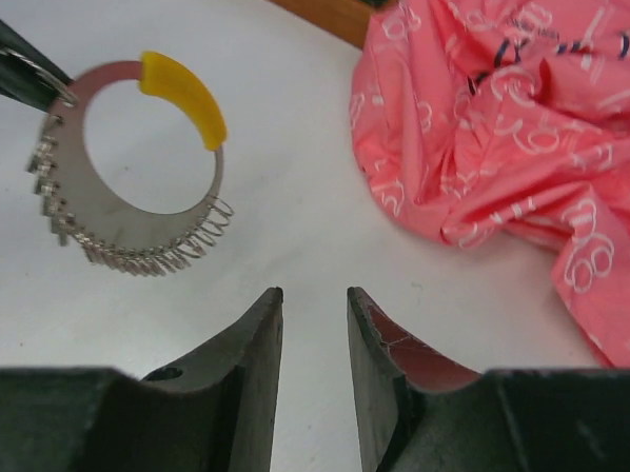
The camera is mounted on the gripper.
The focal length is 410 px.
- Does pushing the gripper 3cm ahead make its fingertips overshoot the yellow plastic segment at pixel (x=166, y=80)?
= no
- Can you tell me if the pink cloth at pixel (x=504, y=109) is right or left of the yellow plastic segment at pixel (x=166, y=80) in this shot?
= right
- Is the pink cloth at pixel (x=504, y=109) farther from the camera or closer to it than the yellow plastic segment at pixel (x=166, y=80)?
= farther
